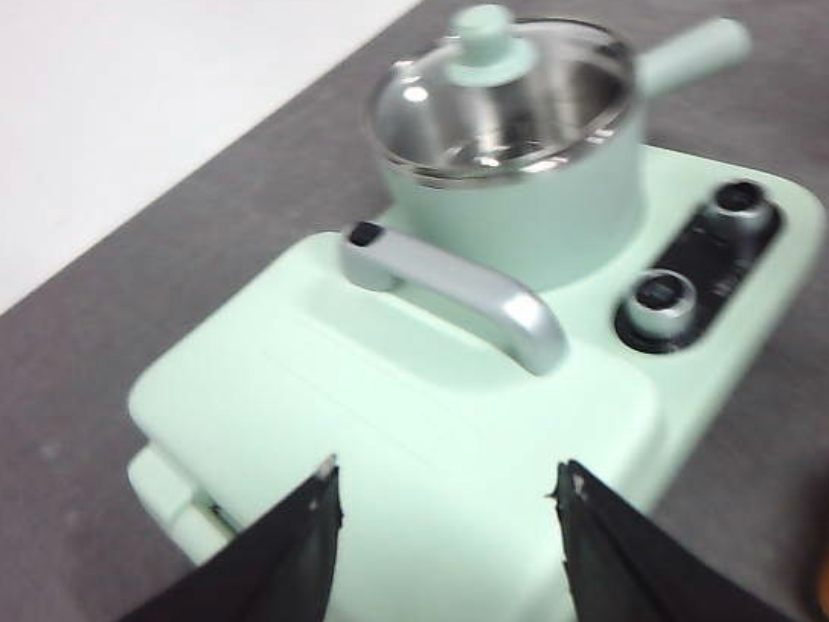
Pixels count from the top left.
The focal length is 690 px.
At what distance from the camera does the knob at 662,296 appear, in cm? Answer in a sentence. Seen from the camera, the knob at 662,296 lies at a depth of 35.3 centimetres.
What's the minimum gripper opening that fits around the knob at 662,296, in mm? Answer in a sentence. The physical width of the knob at 662,296 comes out to 33 millimetres.
